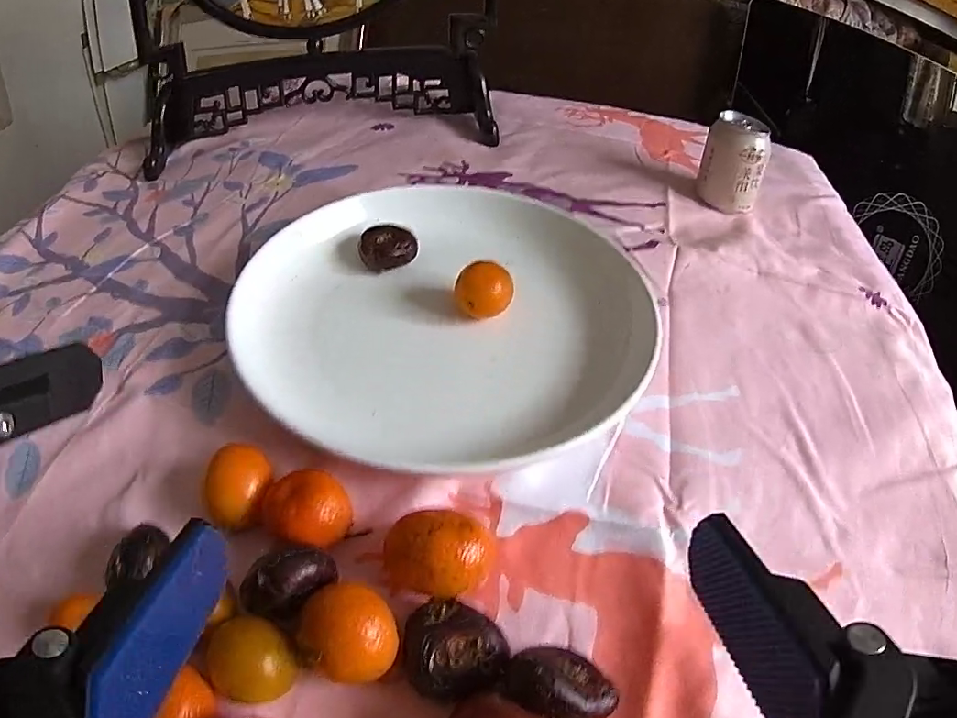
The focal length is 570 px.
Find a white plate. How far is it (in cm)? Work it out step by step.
Pixel: (359, 361)
Edges: (227, 330), (660, 330)
Size in the image = 660 - 227 = 433 px
Physical size ≈ 24.4 cm
Distance = focal length · physical size / size in the image = 570 · 24.4 / 433 = 32.1 cm
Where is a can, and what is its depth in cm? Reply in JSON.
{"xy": [736, 150], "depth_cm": 44.9}
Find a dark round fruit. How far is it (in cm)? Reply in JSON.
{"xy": [558, 684], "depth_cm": 17.2}
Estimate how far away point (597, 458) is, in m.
0.282
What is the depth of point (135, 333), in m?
0.340
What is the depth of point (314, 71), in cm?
54.9
